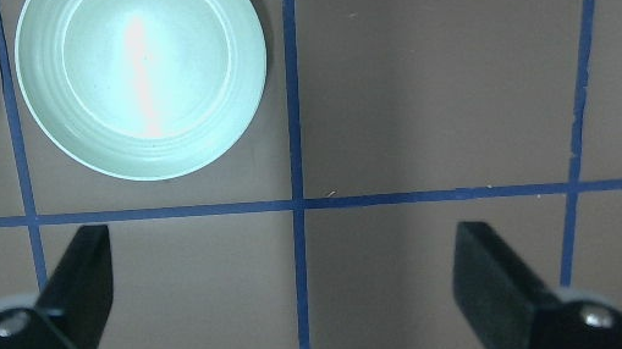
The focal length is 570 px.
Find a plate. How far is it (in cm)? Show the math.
Position in the image: (142, 46)
Edge pixels: (26, 0), (253, 113)
Size in pixels = √((253 - 26)² + (113 - 0)²) = 254 px
Real size ≈ 19.6 cm
Distance = focal length · real size / size in pixels = 570 · 19.6 / 254 = 44.0 cm
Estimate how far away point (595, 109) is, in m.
0.478
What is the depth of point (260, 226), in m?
0.510
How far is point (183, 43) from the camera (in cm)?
46.1
